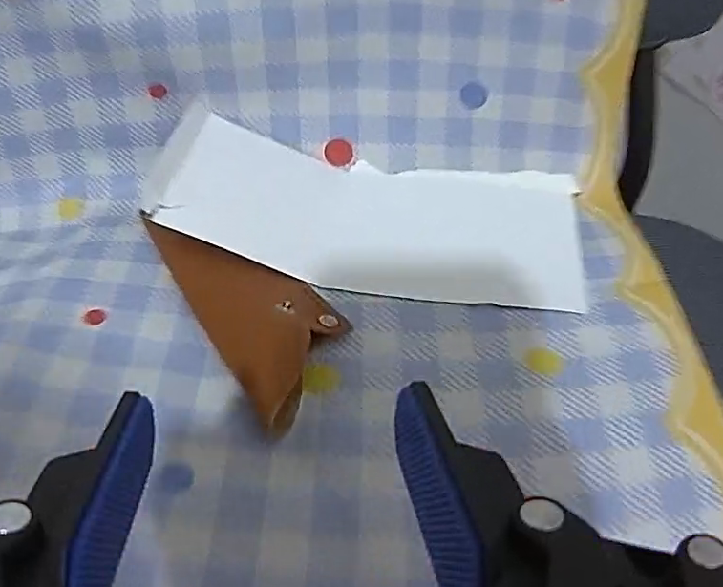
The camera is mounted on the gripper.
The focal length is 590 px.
Which object, the spot at column 465, row 385 or the spot at column 545, row 85, has more distance to the camera?
A. the spot at column 465, row 385
B. the spot at column 545, row 85
B.
Range to the spot at column 232, row 269?
A. 409 mm
B. 87 mm
C. 146 mm
D. 244 mm
D.
hey which is further back, the spot at column 470, row 159 or the spot at column 52, row 27
A. the spot at column 470, row 159
B. the spot at column 52, row 27
A.
What's the 3D distance the spot at column 545, row 85 to the spot at column 52, row 27?
A. 121 mm
B. 250 mm
B.
